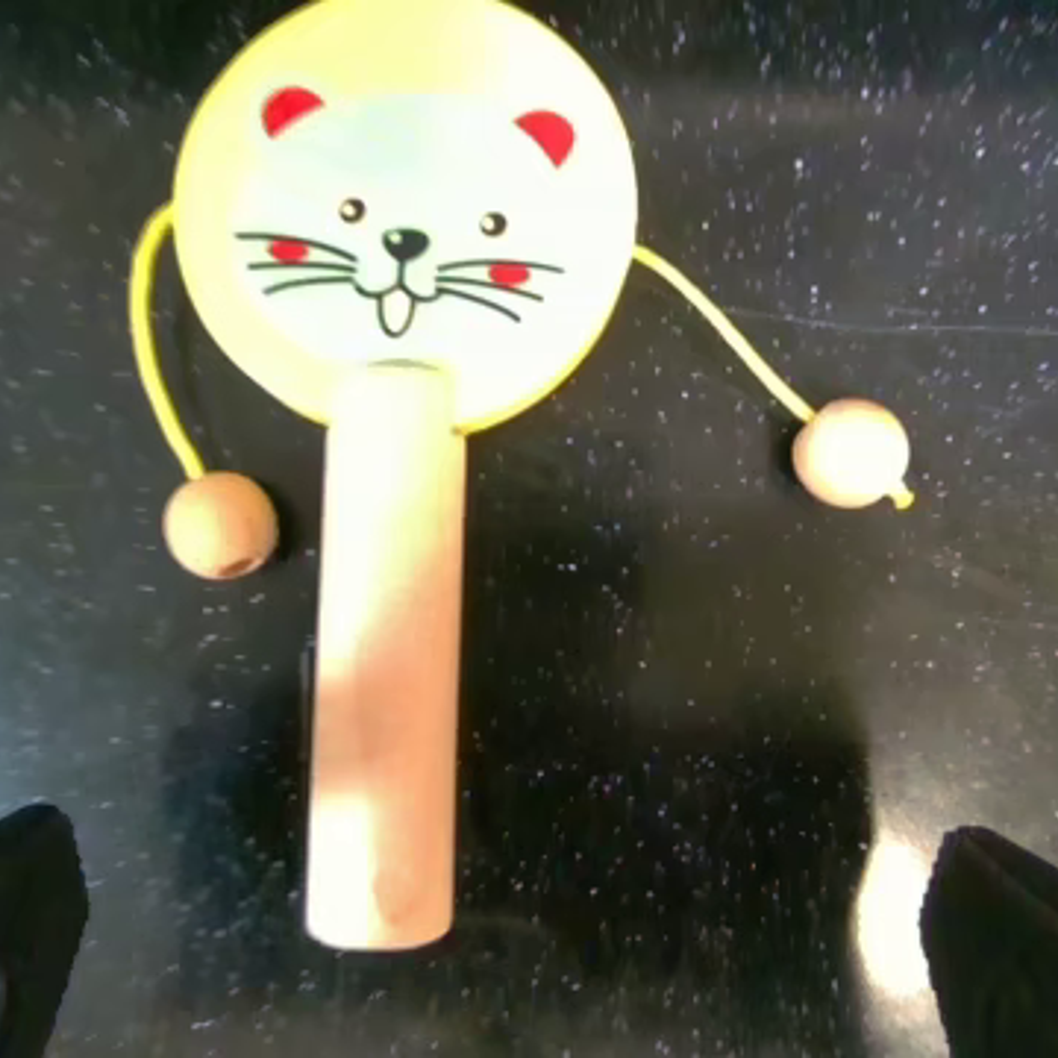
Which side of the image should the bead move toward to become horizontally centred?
right
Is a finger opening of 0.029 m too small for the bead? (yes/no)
no
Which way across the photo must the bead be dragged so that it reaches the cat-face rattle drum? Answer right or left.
right
